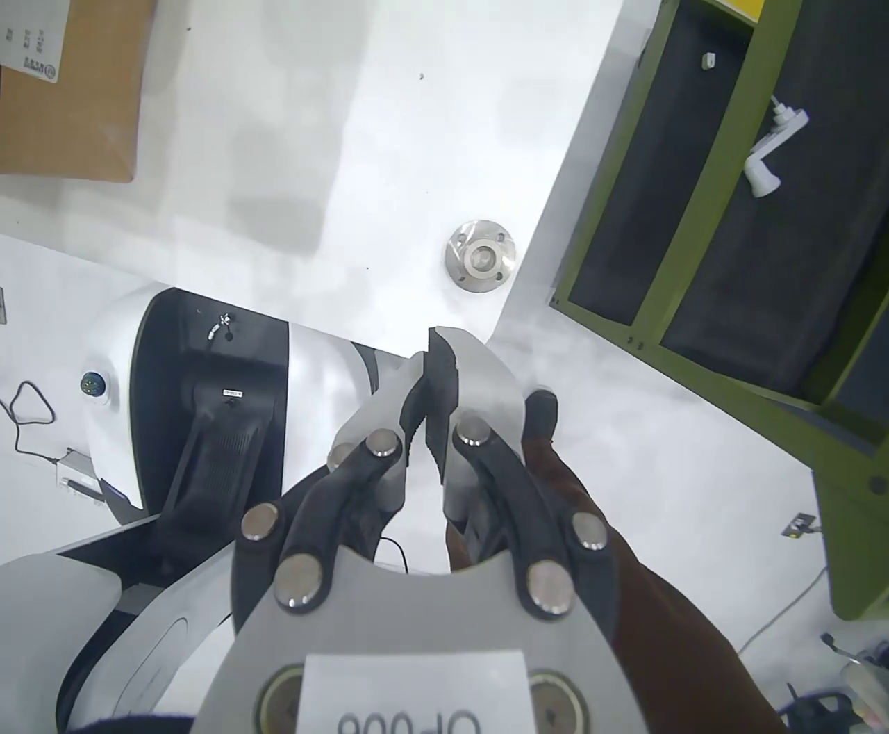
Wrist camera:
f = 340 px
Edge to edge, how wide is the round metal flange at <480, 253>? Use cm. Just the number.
5.7

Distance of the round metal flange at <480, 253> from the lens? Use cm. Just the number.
26.7

